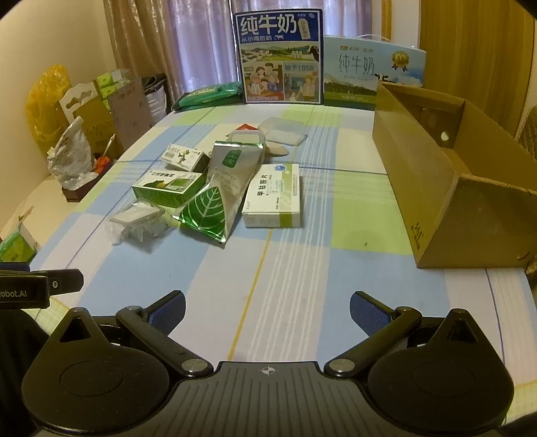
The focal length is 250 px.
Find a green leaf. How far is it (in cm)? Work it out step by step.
Location: (204, 214)
Edges: (200, 231), (219, 192)
Size in the image = sqrt((219 - 200)**2 + (231 - 192)**2) = 43 px
True size ~ 5.5 cm
Distance = focal length * true size / size in the image = 250 * 5.5 / 43 = 32.0 cm
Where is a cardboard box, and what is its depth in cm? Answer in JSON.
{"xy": [463, 181], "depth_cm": 16.6}
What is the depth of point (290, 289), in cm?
25.6
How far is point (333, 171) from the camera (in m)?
0.399
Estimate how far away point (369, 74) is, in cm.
51.3
